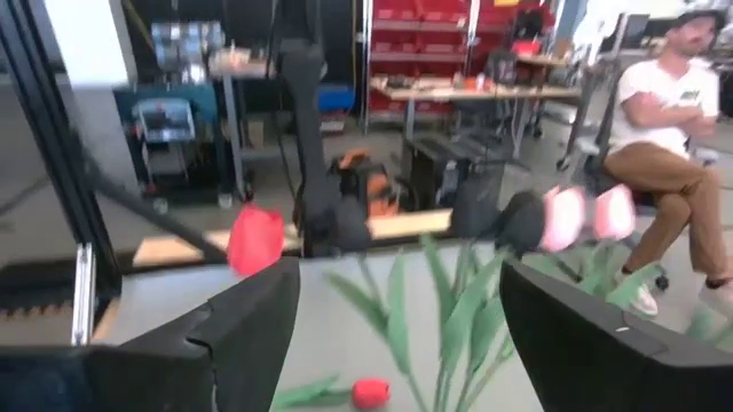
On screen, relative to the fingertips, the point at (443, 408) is lower.
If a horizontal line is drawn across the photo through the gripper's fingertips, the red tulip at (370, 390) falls below it.
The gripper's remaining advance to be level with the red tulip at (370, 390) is 25.0 centimetres.
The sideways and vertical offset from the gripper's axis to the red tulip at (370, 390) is 0.8 centimetres to the left and 31.5 centimetres down.
